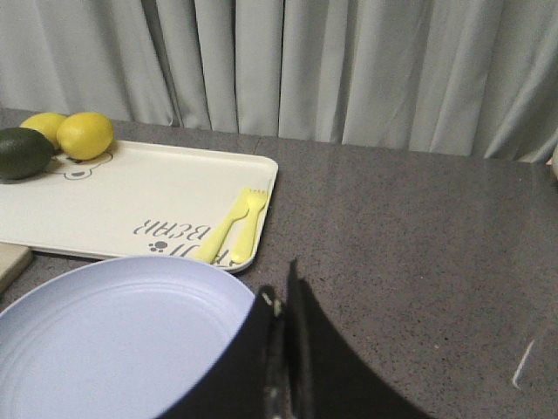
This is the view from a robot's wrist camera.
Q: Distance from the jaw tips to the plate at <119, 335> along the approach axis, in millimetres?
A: 206 mm
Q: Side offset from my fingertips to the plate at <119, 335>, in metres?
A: left by 0.139 m
